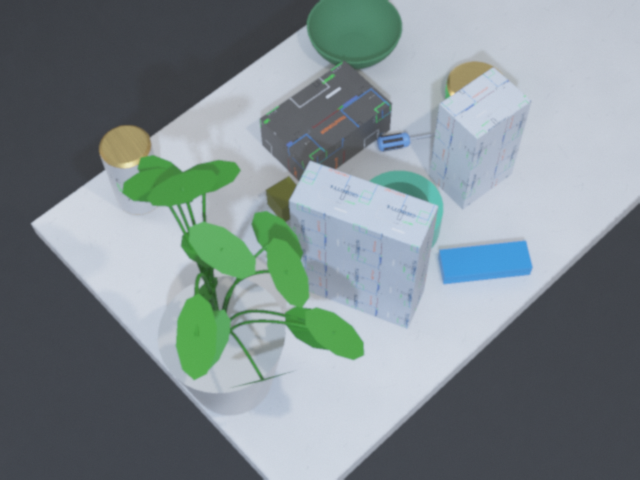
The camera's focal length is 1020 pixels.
[request] From this vantage point, how far off is the can @ x=124, y=162 (m)?
[reply] 1.29
[request] The bowl @ x=354, y=31 closer than 3 metres to the lens?
[reply] yes
[request] Could you check if pixel x=349, y=243 is closer to the camera than 0.6 metres?
[reply] no
[request] Measure how far the can @ x=124, y=162 and the box @ x=326, y=121 are from each other. Report lengths in m.
[reply] 0.28
